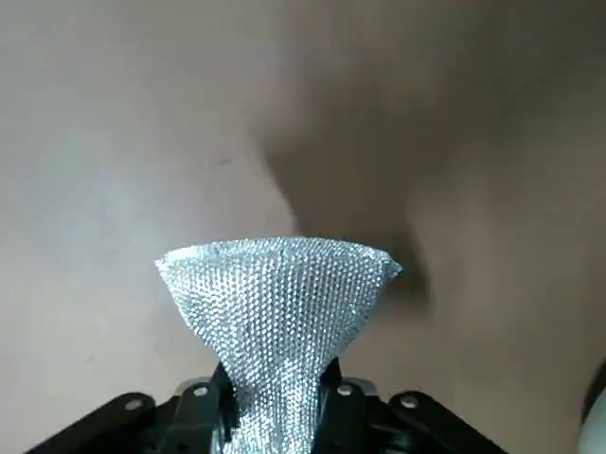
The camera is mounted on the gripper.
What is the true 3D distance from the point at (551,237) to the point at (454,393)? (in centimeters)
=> Approximately 11.8 cm
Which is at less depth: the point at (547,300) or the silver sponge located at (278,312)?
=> The silver sponge located at (278,312)
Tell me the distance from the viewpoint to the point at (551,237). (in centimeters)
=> Approximately 19.0 cm
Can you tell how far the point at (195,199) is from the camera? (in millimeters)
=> Approximately 181 mm
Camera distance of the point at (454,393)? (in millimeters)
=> Approximately 238 mm
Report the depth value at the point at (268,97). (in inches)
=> Approximately 6.3 in
